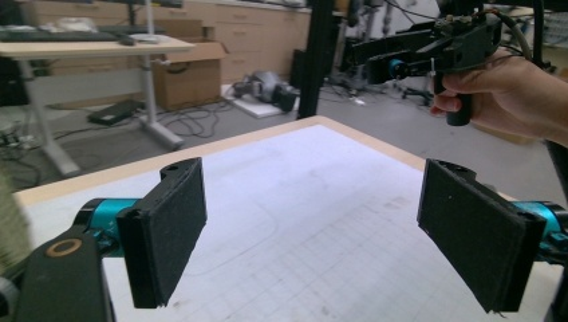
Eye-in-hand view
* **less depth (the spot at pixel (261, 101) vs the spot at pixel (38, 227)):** the spot at pixel (38, 227)
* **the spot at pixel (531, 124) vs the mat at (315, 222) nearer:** the spot at pixel (531, 124)
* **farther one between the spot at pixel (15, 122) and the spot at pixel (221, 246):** the spot at pixel (15, 122)
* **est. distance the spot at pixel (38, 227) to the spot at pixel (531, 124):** 0.549 metres
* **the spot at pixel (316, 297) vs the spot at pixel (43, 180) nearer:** the spot at pixel (316, 297)
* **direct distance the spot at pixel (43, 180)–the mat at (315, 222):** 1.636 metres
